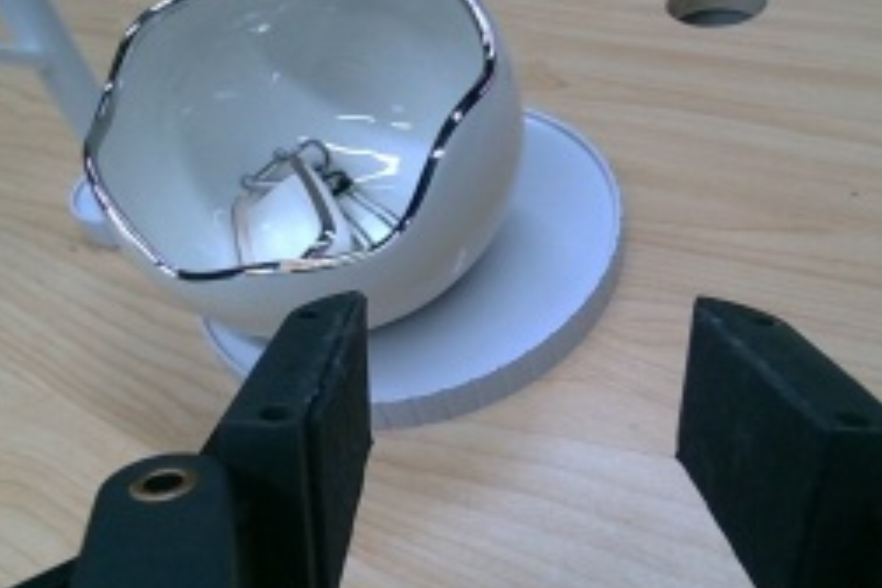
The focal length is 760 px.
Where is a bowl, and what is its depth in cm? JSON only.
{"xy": [302, 145], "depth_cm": 29.4}
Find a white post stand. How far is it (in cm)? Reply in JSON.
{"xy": [40, 50], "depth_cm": 29.3}
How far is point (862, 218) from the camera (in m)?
0.28
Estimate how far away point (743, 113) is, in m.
0.33
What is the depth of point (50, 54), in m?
0.29
